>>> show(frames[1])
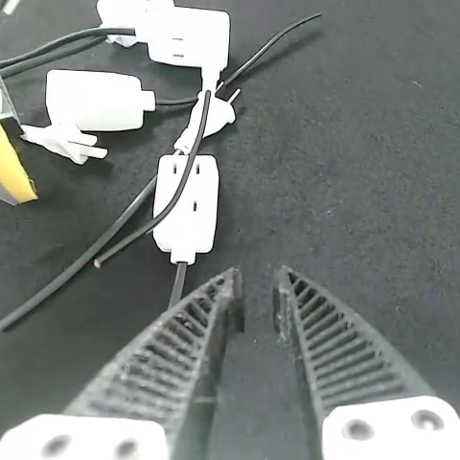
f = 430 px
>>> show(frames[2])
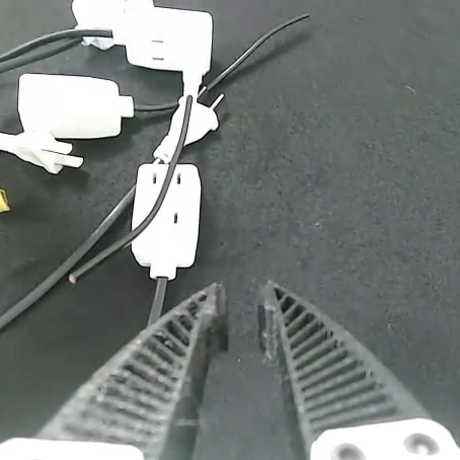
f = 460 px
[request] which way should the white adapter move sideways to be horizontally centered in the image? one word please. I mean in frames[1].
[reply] right
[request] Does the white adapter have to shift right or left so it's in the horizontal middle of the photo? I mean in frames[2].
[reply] right
